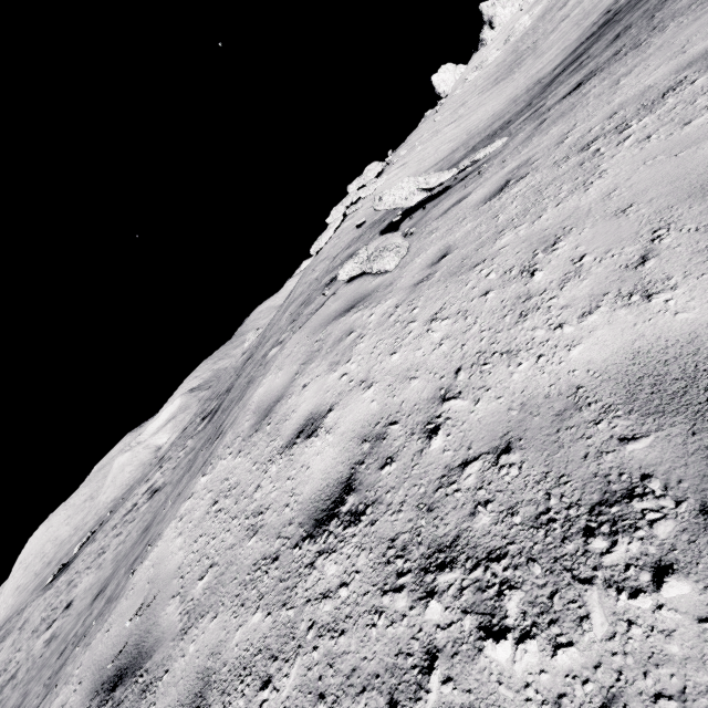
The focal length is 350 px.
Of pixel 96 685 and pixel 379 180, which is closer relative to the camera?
pixel 96 685

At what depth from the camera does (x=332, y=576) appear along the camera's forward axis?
6.34 feet

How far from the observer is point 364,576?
178cm

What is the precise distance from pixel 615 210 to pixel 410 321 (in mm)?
1638

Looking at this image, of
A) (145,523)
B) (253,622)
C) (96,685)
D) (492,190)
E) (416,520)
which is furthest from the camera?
(145,523)

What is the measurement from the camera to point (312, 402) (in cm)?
364

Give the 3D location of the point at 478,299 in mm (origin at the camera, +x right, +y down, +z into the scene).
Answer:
(956, -421, 2719)

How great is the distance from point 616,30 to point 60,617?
26286 millimetres

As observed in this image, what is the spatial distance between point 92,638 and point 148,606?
5.35 feet

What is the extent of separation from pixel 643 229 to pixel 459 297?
47.9 inches

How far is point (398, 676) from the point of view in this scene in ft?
4.37

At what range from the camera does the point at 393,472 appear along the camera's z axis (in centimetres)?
220

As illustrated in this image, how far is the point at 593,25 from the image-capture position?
568 inches

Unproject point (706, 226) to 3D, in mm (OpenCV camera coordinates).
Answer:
(1740, -631, 1748)

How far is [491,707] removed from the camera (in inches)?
42.6

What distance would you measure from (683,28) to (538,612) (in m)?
7.06

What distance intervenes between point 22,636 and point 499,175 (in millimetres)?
27948

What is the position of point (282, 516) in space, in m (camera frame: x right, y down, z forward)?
(-0.55, 1.26, 2.75)

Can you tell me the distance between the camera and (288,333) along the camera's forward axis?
30.6 feet

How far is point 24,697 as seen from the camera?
7965 millimetres

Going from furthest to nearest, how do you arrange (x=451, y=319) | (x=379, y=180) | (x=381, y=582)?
(x=379, y=180), (x=451, y=319), (x=381, y=582)

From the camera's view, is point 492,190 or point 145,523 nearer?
point 492,190

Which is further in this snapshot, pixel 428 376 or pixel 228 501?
pixel 228 501
